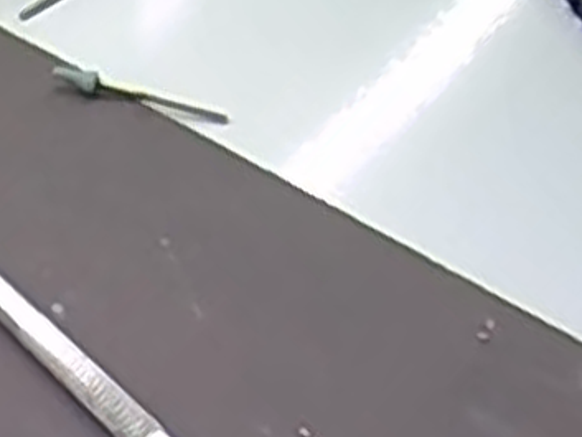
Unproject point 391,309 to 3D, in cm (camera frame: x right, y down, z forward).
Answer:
(2.3, 2.1, 27.6)

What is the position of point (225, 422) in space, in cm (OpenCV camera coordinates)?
(-1.4, 4.3, 24.5)

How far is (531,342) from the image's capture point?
27.5 cm

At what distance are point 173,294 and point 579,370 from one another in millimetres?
92

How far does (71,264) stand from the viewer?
26.6 cm

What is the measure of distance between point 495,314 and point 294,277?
0.047 metres

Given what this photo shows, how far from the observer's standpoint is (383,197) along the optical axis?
0.524 metres

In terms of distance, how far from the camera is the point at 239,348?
25.8 cm

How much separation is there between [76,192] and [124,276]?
0.097 feet

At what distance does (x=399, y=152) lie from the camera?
510mm

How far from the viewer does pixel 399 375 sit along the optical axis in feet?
0.860

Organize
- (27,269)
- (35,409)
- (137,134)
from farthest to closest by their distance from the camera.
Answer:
(137,134) > (27,269) > (35,409)

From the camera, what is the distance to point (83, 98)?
308 mm

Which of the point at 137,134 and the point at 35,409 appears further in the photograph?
the point at 137,134

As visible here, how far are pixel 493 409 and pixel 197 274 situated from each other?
7.2cm

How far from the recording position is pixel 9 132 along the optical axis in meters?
0.293

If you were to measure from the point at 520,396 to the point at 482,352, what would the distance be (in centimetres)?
1.4

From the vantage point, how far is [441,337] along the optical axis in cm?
27.2

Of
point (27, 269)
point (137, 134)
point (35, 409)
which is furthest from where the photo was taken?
point (137, 134)

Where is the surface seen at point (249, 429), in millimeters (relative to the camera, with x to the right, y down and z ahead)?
(-9, 45, 245)

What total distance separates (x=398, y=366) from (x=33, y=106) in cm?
11.9

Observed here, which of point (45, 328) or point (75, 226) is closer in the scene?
point (45, 328)
